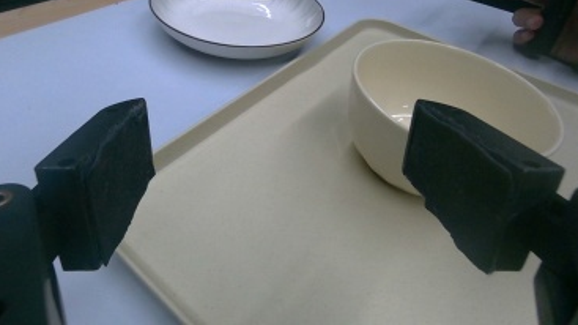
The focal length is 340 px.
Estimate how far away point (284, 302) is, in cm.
16.7
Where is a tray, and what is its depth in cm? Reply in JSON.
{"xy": [274, 239], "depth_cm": 19.2}
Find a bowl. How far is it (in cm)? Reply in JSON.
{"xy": [237, 14], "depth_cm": 39.7}
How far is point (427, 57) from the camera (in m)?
0.255
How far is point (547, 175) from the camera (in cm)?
6.8
